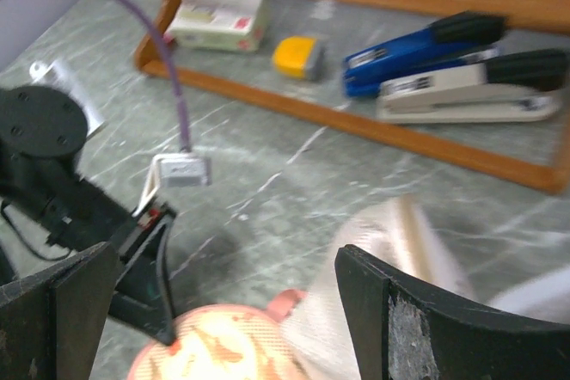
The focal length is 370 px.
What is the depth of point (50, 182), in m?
0.27
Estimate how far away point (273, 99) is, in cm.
42.9
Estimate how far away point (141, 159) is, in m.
0.48
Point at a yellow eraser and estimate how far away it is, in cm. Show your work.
Pixel: (298, 56)
Endpoints: (273, 54), (322, 60)
Size in the image = √((322 − 273)² + (60 − 54)²) = 49 px
Real size ≈ 5.7 cm
Distance = focal length × real size ÷ size in the image = 370 × 5.7 ÷ 49 = 43.0 cm
